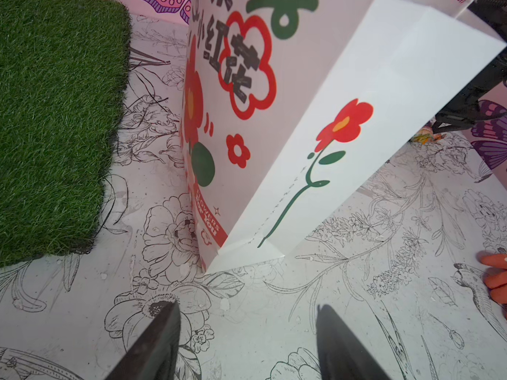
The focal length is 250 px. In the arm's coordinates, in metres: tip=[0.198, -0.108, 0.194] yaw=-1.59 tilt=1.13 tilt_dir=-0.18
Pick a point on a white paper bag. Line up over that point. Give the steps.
White paper bag: pixel (323, 69)
Spot straight below the gripper: (188, 350)
Gap right in the image ≈ 0.012 m
Gap up in the image ≈ 0.076 m
Image right, in the arm's axes = (cos(yaw), sin(yaw)) = (cos(-1.59), sin(-1.59)) = (-0.019, -1.000)
Image up, in the arm's axes = (-sin(yaw), cos(yaw)) = (1.000, -0.019)
Move = gap right × image right + gap up × image up = 0.012 × (-0.019, -1.000) + 0.076 × (1.000, -0.019) = (0.076, -0.013) m
New position = tip + move = (0.198, -0.108) + (0.076, -0.013) = (0.274, -0.121) m
Length of the move = √(0.076² + (-0.013)²) = 0.077 m
Lined up before the move (within 0.02 m)? 0.077 ≥ 0.02, so no
